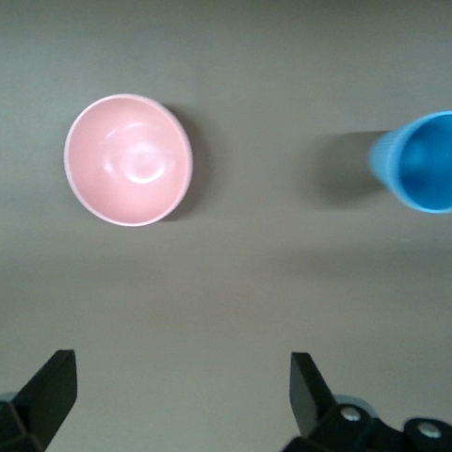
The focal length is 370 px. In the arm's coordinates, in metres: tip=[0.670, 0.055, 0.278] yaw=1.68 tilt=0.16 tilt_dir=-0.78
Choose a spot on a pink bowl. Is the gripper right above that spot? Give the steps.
Pink bowl: pixel (128, 155)
Where the gripper would land: (230, 225)
Error right in the image ≈ -0.115 m
Error up in the image ≈ 0.085 m
Image right, in the arm's axes = (cos(yaw), sin(yaw)) = (cos(1.68), sin(1.68)) = (-0.109, 0.994)
Image up, in the arm's axes = (-sin(yaw), cos(yaw)) = (-0.994, -0.109)
Move = error right × image right + error up × image up = -0.115 × (-0.109, 0.994) + 0.085 × (-0.994, -0.109) = (-0.072, -0.124) m
Target = tip + move = (0.670, 0.055) + (-0.072, -0.124) = (0.598, -0.069) m
Distance to move = √((-0.072)² + (-0.124)²) = 0.143 m
Lined up (within 0.02 m)? 0.143 ≥ 0.02, so no
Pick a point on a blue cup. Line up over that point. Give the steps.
Blue cup: pixel (440, 162)
Where the gripper would land: (230, 225)
Error right in the image ≈ 0.215 m
Error up in the image ≈ 0.076 m
Image right, in the arm's axes = (cos(yaw), sin(yaw)) = (cos(1.68), sin(1.68)) = (-0.109, 0.994)
Image up, in the arm's axes = (-sin(yaw), cos(yaw)) = (-0.994, -0.109)
Move = error right × image right + error up × image up = 0.215 × (-0.109, 0.994) + 0.076 × (-0.994, -0.109) = (-0.099, 0.205) m
Target = tip + move = (0.670, 0.055) + (-0.099, 0.205) = (0.571, 0.260) m
Distance to move = √((-0.099)² + 0.205²) = 0.228 m
Already lined up (within 0.02 m)? 0.228 ≥ 0.02, so no
